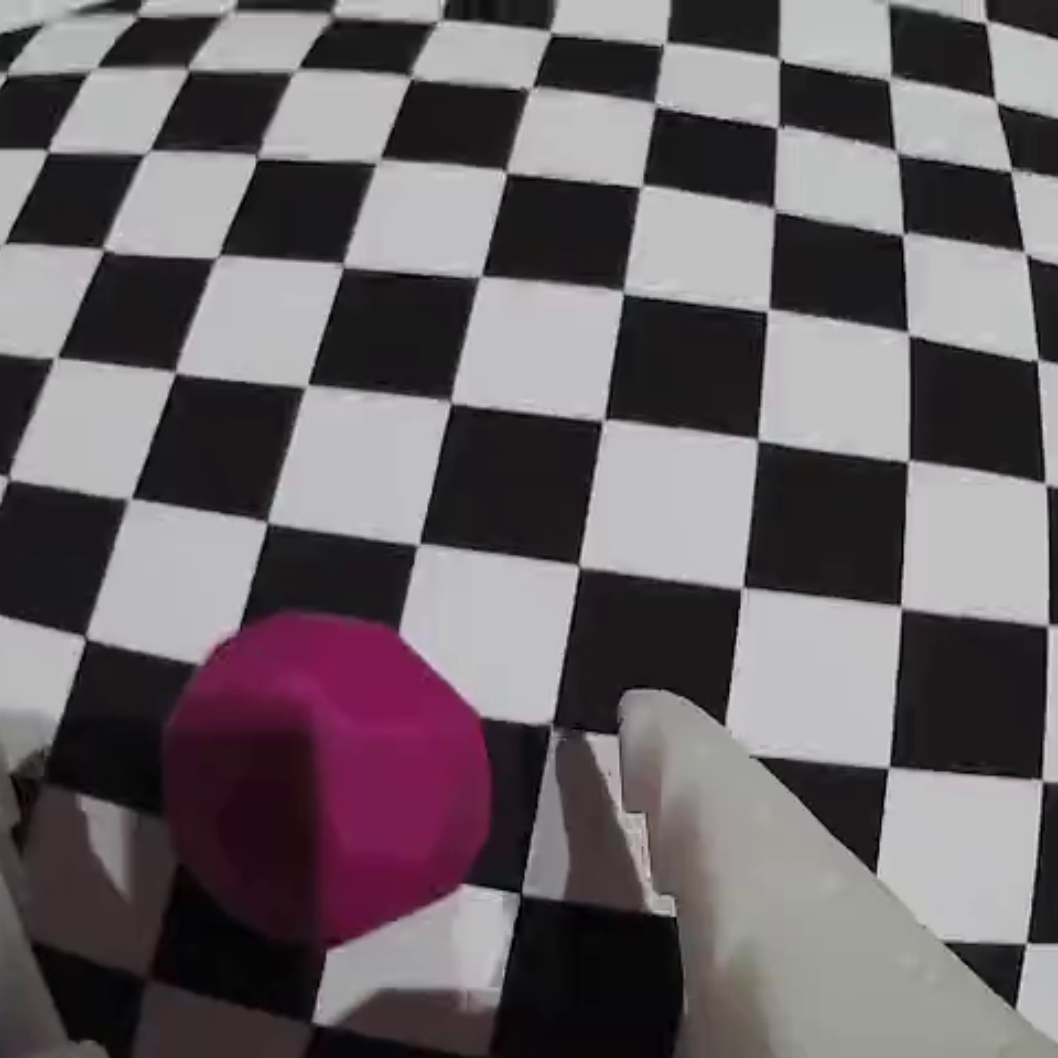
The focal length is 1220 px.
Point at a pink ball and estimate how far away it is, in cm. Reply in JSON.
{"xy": [327, 772], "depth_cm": 10.6}
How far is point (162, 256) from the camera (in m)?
0.173
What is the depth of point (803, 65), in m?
0.188
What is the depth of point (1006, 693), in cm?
13.5
